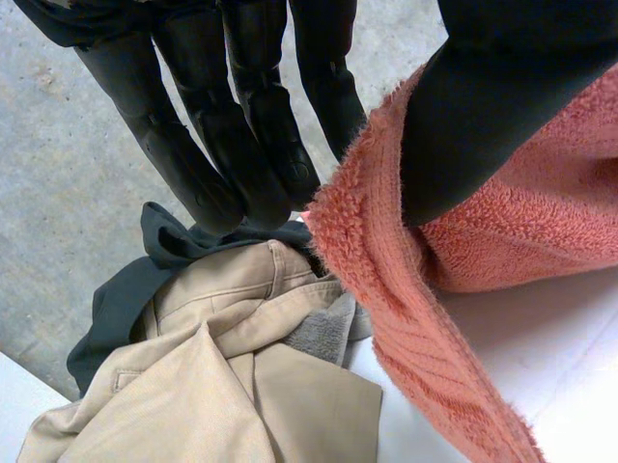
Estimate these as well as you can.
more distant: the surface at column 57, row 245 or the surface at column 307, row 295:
The surface at column 57, row 245.
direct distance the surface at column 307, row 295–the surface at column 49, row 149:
47 centimeters.
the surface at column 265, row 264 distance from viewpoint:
32 centimeters.
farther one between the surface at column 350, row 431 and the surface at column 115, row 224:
The surface at column 115, row 224.
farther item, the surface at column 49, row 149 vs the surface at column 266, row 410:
The surface at column 49, row 149.
